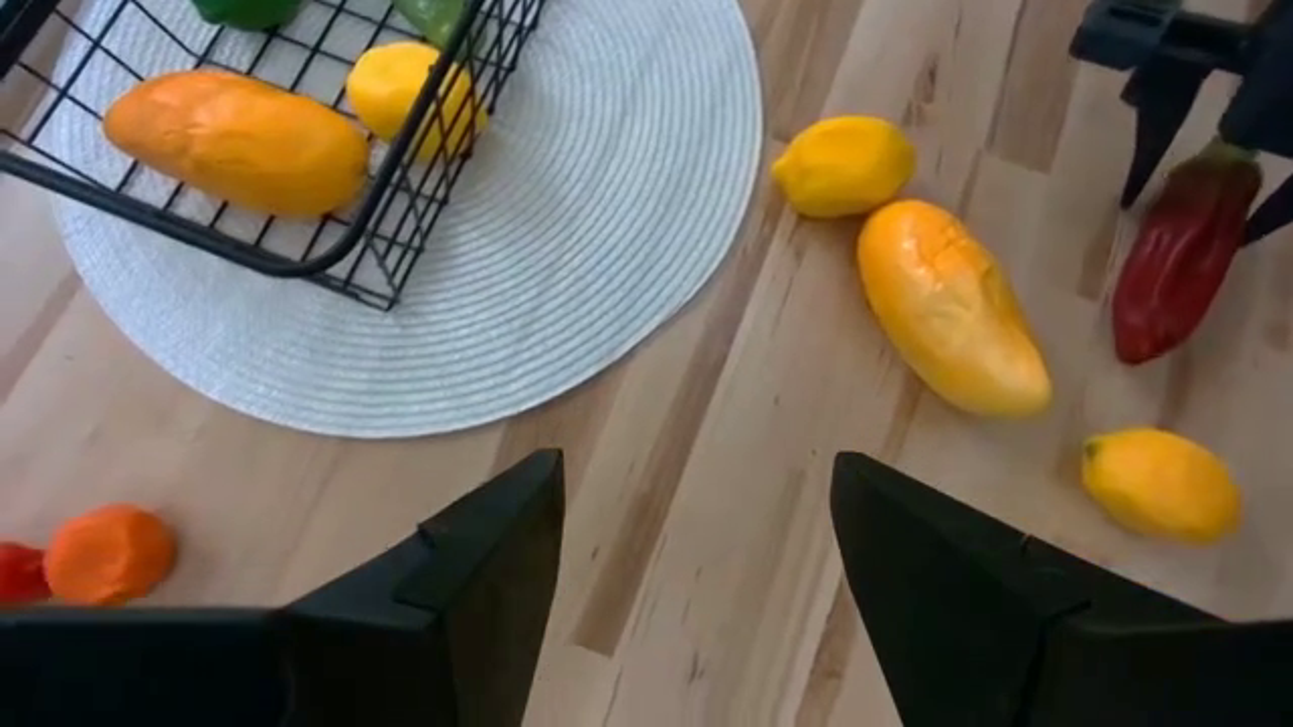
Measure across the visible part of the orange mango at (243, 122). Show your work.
Physical size ≈ 5.6 cm
Endpoints: (216, 196), (260, 81)
Size in pixels = √((260 − 216)² + (196 − 81)²) = 123 px
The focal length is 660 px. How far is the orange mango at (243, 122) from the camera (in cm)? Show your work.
Depth = focal length × physical size ÷ size in pixels = 660 × 5.6 ÷ 123 = 30.0 cm
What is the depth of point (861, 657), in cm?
30.1
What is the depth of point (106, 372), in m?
0.31
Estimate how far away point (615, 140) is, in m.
0.35
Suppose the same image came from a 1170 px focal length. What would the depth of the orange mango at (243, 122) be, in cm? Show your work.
Depth = focal length × physical size ÷ size in pixels = 1170 × 5.6 ÷ 123 = 53.3 cm
